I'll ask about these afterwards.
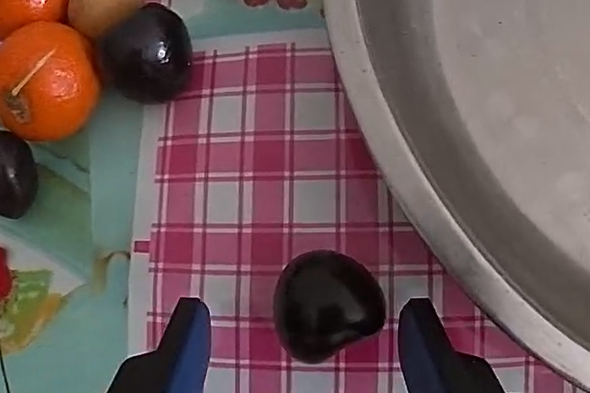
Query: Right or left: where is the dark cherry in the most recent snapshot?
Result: left
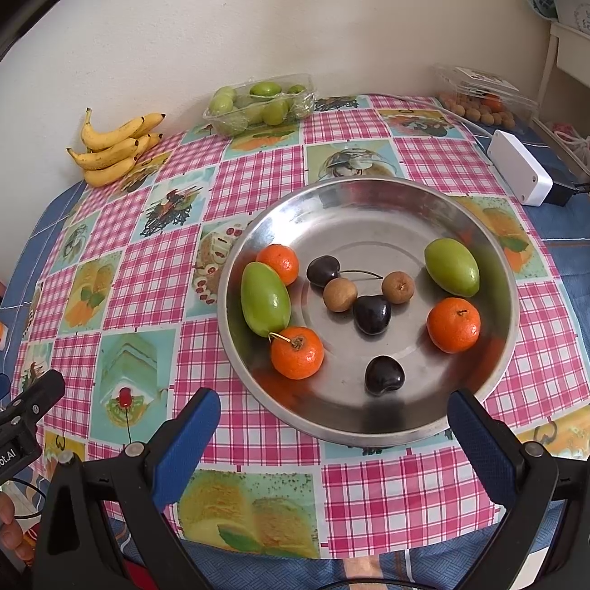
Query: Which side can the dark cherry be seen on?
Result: right
